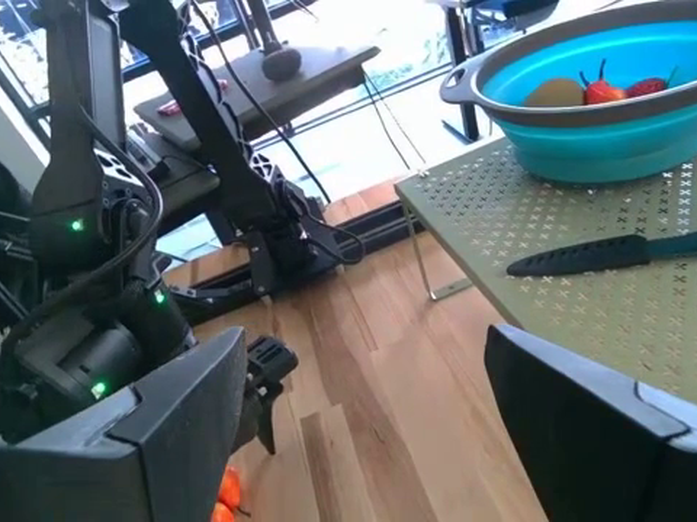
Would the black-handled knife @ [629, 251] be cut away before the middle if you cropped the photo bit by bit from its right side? yes
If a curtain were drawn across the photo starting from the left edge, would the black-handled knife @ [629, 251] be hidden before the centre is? no
